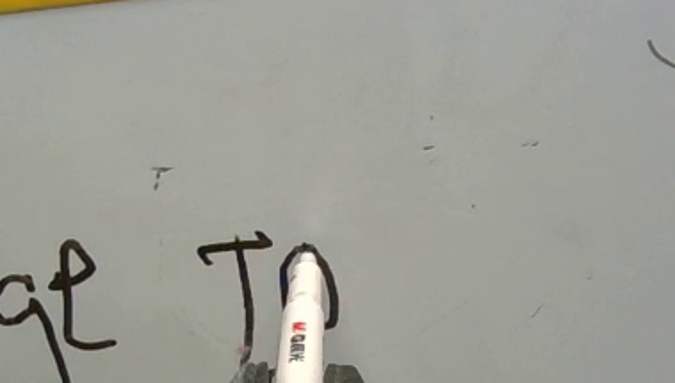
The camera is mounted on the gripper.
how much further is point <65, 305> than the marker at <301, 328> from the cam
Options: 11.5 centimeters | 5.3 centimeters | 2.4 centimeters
5.3 centimeters
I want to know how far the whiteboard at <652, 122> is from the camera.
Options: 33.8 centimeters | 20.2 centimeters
20.2 centimeters
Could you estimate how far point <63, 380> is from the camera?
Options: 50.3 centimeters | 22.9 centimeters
22.9 centimeters
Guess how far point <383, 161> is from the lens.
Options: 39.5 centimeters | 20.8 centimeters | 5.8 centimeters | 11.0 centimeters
20.8 centimeters
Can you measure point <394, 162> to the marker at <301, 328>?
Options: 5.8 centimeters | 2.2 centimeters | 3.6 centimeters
5.8 centimeters
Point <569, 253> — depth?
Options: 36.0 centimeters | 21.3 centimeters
21.3 centimeters
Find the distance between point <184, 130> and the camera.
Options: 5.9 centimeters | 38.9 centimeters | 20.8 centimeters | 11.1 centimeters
20.8 centimeters
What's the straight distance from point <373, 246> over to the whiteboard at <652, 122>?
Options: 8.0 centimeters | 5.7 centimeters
8.0 centimeters
